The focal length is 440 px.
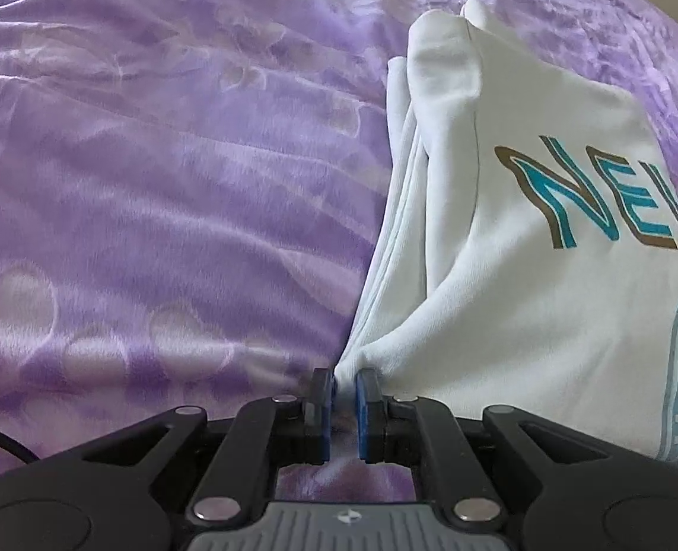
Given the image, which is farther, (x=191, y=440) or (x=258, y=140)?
(x=258, y=140)

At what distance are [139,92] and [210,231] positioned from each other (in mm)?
105

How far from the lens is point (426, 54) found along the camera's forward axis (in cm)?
22.6

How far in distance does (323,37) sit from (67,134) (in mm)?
198

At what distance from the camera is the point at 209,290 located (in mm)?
157

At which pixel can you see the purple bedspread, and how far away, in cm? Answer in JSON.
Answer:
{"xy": [121, 163], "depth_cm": 17.9}

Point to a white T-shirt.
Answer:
(542, 258)

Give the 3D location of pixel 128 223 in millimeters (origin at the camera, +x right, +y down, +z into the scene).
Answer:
(-87, -21, 165)

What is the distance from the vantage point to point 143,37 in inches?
8.95

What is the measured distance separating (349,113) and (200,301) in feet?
0.514

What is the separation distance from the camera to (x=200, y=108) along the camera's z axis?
0.220 meters

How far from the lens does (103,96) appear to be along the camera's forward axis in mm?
194

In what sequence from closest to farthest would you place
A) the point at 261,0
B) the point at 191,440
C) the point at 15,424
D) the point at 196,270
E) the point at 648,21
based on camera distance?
the point at 191,440 → the point at 15,424 → the point at 196,270 → the point at 261,0 → the point at 648,21

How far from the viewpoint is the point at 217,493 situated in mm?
62

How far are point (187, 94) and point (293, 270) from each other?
0.130 metres

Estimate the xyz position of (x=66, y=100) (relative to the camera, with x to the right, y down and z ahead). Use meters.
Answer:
(-0.140, -0.089, 0.179)

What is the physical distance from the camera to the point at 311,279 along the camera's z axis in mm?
178

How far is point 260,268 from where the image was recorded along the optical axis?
0.561 feet

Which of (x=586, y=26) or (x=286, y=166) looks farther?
(x=586, y=26)
